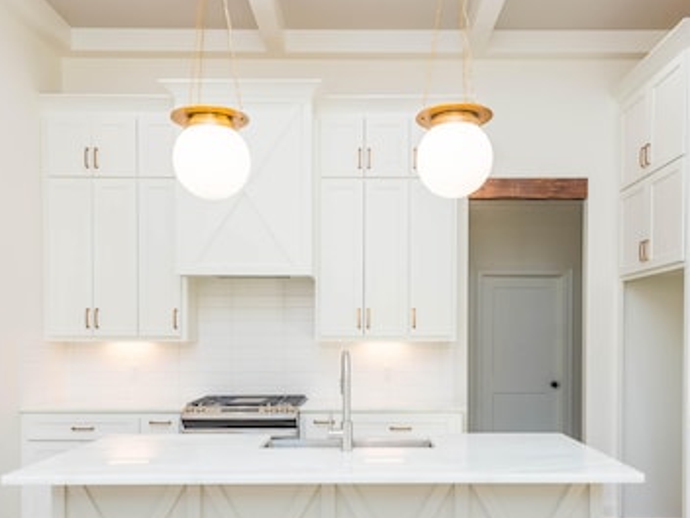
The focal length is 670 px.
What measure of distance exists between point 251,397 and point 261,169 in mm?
1567

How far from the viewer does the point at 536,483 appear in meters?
2.29

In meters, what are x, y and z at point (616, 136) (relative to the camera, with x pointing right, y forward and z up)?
(1.97, 5.01, 0.88)

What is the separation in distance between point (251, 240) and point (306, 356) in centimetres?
99

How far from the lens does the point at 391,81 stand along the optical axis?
5.06m

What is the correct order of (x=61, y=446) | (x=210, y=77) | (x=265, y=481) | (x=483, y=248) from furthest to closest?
(x=483, y=248)
(x=210, y=77)
(x=61, y=446)
(x=265, y=481)

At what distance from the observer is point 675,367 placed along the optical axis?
189 inches

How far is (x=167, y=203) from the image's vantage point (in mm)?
4545

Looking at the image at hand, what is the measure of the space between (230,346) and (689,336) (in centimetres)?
297

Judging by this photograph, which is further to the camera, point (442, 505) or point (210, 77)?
point (210, 77)

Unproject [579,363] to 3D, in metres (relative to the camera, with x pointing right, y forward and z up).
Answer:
(2.26, 6.48, -1.02)

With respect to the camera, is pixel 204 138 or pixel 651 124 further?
pixel 651 124

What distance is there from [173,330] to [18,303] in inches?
38.3

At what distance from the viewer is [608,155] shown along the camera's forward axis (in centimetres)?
502

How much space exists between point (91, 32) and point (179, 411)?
2.76 metres

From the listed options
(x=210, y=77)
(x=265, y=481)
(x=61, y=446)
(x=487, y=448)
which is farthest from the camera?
(x=210, y=77)

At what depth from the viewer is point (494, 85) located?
199 inches

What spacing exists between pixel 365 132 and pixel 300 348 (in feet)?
5.17

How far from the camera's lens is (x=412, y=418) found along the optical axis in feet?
14.1

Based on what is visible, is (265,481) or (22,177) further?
(22,177)

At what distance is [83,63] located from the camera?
5051 millimetres

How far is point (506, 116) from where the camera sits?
5.04 m

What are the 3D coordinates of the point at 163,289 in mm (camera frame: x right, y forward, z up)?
(-1222, 4520, -211)
